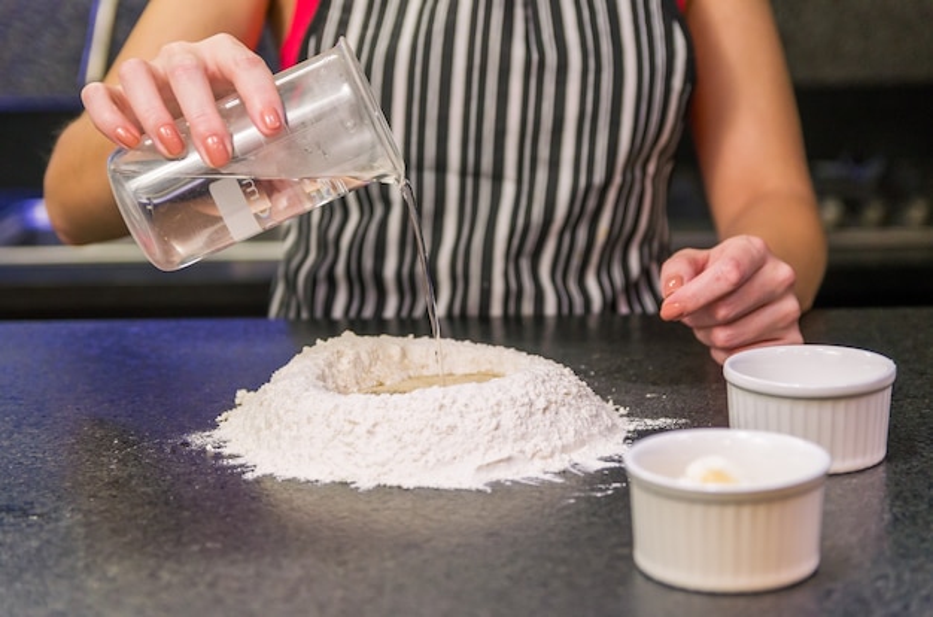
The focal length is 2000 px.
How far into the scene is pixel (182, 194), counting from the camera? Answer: About 114 centimeters.
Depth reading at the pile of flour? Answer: About 107 centimeters.
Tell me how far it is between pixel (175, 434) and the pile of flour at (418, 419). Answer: About 16 centimeters.
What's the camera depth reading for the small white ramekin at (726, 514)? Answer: About 90 centimeters.
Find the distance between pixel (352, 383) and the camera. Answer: About 119 centimeters.
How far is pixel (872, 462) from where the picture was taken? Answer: About 105 centimeters.
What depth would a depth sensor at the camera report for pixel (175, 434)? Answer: About 115 centimeters.
